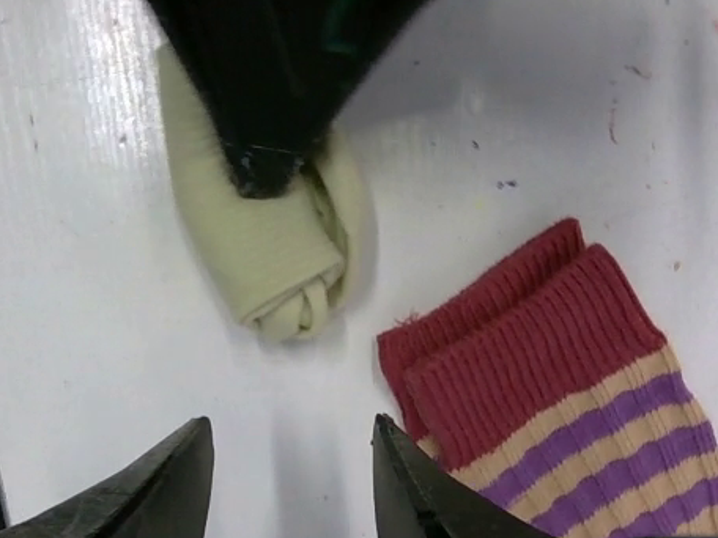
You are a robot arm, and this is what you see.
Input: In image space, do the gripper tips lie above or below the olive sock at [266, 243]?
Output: below
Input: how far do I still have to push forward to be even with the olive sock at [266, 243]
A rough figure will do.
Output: 5cm
